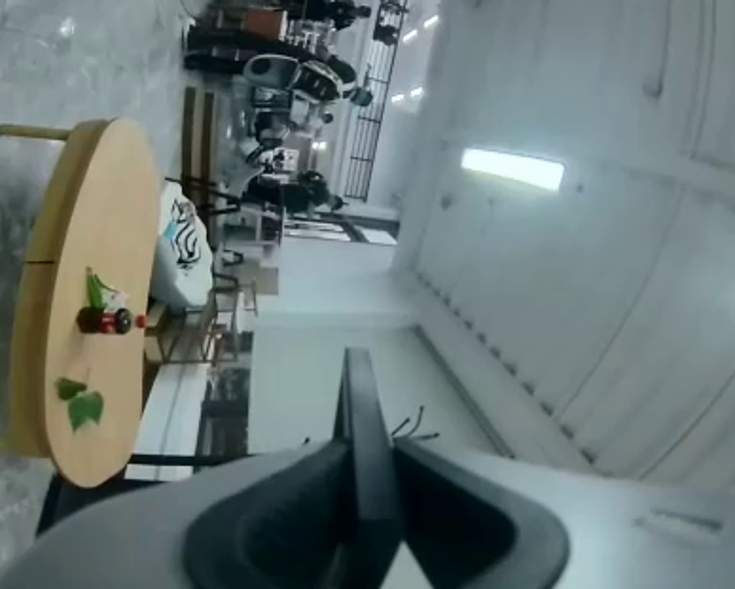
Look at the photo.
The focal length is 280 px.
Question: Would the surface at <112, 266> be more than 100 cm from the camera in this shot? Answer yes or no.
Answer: no

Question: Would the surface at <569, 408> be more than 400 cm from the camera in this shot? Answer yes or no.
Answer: no

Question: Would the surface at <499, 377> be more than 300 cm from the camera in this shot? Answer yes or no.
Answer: no

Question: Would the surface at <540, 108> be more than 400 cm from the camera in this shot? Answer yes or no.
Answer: no

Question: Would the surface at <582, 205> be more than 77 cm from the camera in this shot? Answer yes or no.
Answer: yes

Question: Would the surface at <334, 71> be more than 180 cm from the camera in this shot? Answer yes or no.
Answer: yes

